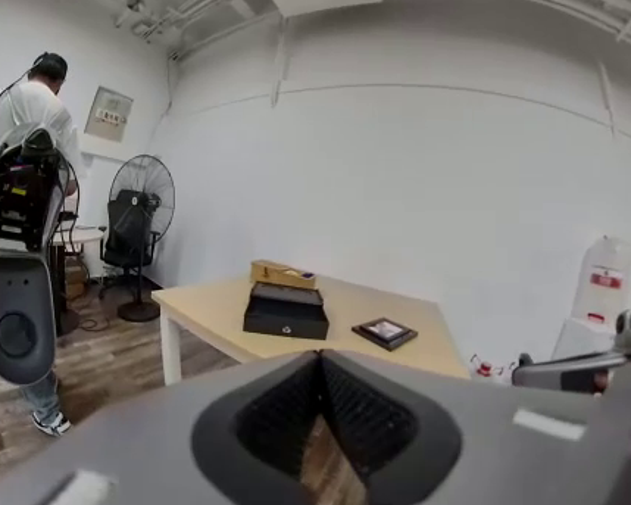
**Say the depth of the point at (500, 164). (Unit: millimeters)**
1031 mm or so.

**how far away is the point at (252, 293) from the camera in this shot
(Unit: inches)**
27.0 in from the camera.

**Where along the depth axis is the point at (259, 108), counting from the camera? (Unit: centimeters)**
Estimated at 167.1 cm.

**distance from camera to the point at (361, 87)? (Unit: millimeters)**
The camera is 1334 mm from the point at (361, 87).

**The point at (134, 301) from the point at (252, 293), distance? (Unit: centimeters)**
That's roughly 197.6 cm.

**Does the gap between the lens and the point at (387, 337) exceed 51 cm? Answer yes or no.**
Yes.

